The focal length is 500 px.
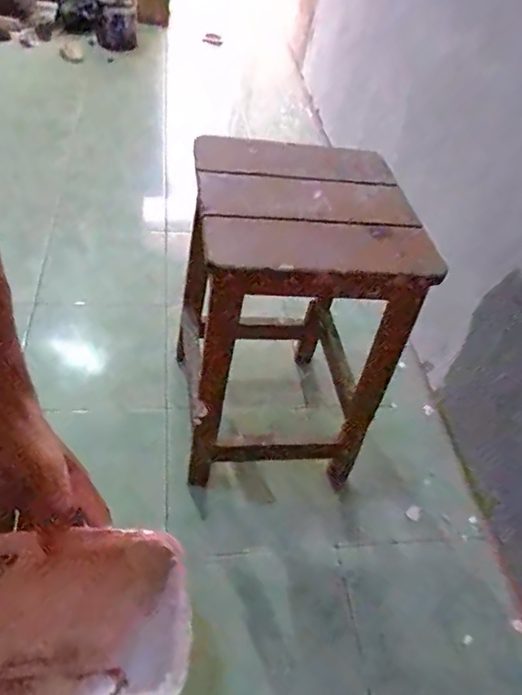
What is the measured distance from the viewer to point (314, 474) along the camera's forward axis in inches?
38.52

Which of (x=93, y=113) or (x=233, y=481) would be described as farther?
(x=93, y=113)

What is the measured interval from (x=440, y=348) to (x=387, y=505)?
34.6 centimetres

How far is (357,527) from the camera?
928 millimetres

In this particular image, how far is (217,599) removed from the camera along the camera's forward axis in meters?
0.824

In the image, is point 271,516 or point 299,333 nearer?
point 271,516

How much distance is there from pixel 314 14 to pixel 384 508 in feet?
6.258

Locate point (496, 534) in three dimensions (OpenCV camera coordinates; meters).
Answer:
(0.431, 0.344, 0.911)

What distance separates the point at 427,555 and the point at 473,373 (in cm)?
36.0

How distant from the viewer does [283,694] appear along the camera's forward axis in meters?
0.751

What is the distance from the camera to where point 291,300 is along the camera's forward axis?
102.4 cm

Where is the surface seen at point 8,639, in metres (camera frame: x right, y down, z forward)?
(-0.180, 0.208, 0.349)

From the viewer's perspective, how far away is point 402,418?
1.071 metres

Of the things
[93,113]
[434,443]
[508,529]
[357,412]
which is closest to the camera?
[357,412]

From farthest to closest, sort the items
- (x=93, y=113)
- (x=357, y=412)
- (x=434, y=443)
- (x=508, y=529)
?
(x=93, y=113) → (x=434, y=443) → (x=508, y=529) → (x=357, y=412)

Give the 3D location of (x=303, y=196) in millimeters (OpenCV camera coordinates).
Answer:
(58, -206, 680)

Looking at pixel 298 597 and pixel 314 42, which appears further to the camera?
pixel 314 42

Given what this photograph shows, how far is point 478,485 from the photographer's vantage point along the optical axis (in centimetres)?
97.4

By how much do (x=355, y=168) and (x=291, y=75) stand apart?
5.377 ft

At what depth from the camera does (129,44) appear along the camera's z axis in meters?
1.978

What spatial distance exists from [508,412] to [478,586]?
0.324 metres

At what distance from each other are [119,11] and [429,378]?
1892mm

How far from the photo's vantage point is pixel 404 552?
899mm
